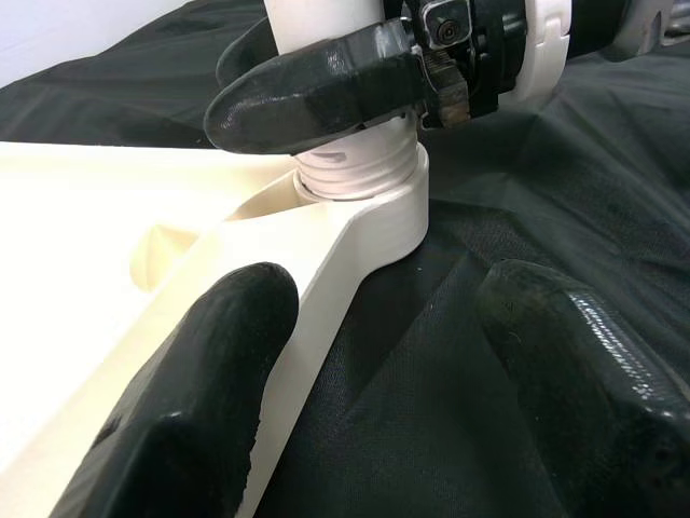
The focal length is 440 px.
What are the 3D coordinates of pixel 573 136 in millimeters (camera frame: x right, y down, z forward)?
(114, -62, 223)

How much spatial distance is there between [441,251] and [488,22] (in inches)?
3.43

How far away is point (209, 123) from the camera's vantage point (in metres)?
0.132

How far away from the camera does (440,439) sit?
0.413 feet

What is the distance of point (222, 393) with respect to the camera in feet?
0.210

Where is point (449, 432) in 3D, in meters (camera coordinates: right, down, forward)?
(0.029, 0.051, 0.127)

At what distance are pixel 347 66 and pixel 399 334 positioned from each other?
0.297 feet

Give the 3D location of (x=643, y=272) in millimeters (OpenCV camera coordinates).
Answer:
(110, 6, 164)

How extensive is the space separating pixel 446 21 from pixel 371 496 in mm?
134

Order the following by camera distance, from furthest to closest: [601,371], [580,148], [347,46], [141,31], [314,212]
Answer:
[141,31]
[580,148]
[314,212]
[347,46]
[601,371]

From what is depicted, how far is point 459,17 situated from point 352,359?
0.368 ft

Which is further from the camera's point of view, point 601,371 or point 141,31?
point 141,31

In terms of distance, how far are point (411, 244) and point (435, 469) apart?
0.090 meters

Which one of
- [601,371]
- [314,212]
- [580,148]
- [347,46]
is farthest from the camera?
[580,148]

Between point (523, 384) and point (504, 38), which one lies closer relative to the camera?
point (523, 384)

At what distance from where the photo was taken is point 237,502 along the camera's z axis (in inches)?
2.71

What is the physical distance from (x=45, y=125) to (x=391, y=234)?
13.02 inches

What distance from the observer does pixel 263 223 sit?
0.164 metres

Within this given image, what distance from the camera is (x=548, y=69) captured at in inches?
5.66

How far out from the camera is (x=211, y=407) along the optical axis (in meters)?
0.061

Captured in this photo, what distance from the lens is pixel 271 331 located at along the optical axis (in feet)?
0.277

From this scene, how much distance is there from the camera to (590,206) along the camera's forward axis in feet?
0.619

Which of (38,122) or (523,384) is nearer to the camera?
(523,384)
